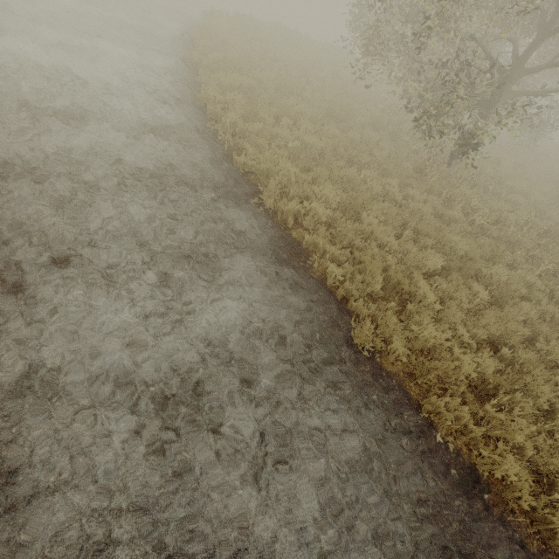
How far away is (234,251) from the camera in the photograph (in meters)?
5.21

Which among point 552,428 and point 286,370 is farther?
point 552,428

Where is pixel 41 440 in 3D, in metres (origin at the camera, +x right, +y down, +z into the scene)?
(-2.34, 1.59, 2.75)

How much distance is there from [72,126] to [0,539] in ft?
23.5

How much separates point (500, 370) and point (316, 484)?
14.2 feet

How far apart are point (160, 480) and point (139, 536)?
42 cm

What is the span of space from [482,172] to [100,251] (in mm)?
13893

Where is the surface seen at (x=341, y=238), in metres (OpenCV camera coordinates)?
(1.34, -0.88, 6.07)

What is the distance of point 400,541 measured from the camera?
10.2 feet

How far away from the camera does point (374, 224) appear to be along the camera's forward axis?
20.3ft

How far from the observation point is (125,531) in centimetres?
254

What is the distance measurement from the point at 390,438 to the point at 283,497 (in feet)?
5.50

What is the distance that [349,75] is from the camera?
18.4 m

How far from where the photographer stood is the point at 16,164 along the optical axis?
4945 millimetres

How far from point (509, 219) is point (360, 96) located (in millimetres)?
10159

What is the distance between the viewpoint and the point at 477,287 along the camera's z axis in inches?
241

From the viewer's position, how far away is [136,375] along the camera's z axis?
3.39 m

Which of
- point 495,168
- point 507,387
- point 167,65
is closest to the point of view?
point 507,387

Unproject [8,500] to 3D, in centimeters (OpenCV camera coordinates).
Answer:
(-236, 193, 243)

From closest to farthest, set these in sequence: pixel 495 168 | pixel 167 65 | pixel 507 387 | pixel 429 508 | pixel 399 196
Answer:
pixel 429 508, pixel 507 387, pixel 399 196, pixel 167 65, pixel 495 168

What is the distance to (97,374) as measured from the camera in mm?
3262

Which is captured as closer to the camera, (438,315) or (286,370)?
(286,370)

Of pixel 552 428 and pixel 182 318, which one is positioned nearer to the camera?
pixel 182 318
